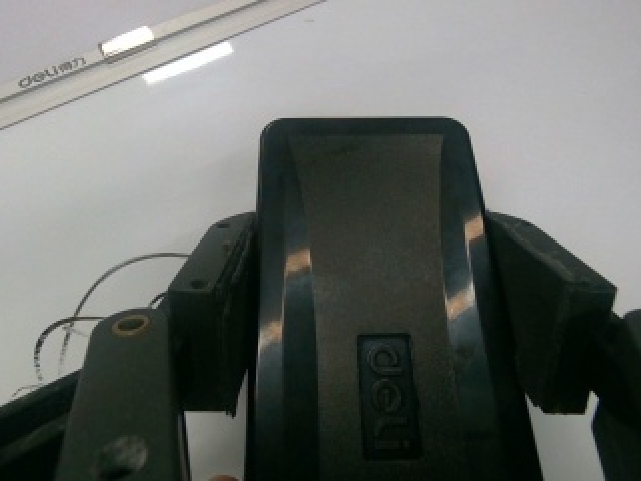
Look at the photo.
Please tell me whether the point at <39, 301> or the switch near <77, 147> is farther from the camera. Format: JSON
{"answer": null}
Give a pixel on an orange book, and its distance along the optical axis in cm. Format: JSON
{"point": null, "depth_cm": null}
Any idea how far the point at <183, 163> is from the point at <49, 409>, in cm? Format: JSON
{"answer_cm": 8.7}
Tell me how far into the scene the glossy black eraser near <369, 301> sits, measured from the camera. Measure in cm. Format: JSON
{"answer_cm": 7.9}
